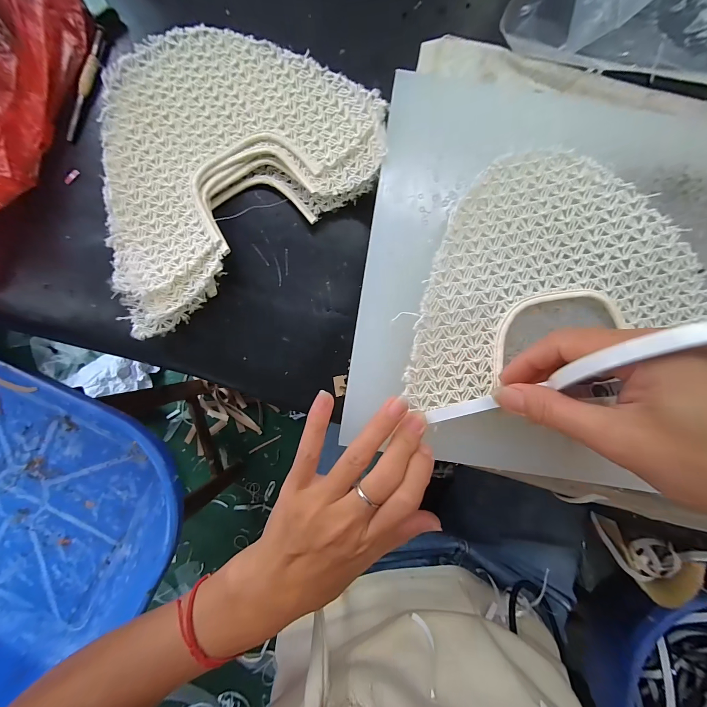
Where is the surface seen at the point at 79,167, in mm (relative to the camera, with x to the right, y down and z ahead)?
(-222, -151, 256)

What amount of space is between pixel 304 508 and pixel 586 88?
14.19 inches

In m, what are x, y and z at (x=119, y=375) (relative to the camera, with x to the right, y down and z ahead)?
(-0.640, 0.061, 0.859)

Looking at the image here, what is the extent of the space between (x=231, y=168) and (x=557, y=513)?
0.474m

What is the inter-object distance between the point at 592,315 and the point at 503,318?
0.215 feet

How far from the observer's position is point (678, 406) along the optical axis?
0.406 ft

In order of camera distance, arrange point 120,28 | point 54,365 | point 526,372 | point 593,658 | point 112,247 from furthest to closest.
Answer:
1. point 54,365
2. point 593,658
3. point 120,28
4. point 112,247
5. point 526,372

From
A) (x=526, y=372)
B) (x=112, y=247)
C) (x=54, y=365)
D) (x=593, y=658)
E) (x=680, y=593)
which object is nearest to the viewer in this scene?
(x=526, y=372)

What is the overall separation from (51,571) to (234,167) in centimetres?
66.5

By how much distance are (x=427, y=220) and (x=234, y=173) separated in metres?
0.155

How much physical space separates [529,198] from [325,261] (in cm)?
15.1

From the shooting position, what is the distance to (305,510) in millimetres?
185

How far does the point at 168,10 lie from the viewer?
0.266 metres

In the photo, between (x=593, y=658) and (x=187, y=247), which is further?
(x=593, y=658)

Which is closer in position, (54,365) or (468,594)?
(468,594)

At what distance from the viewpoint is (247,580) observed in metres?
0.191

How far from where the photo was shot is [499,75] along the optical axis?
9.26 inches

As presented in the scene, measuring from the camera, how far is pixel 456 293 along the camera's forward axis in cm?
20.0

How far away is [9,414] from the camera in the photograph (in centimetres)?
49.0

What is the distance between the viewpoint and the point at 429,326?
0.201m

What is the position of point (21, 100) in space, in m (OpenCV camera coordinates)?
(-0.248, -0.189, 0.235)

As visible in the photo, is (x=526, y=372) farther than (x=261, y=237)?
No

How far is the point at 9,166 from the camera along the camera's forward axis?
0.234 meters
